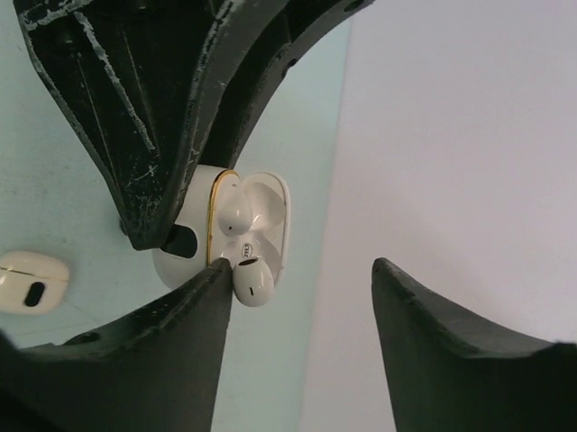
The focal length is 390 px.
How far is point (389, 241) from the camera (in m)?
0.751
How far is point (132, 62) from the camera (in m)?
0.121
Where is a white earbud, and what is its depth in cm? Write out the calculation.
Location: (254, 281)
Opposite edges: (253, 258), (253, 306)
Size in pixels = 306 - 258 = 48 px
True size ≈ 1.8 cm
Depth = focal length * true size / size in pixels = 390 * 1.8 / 48 = 14.6 cm
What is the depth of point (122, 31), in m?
0.118
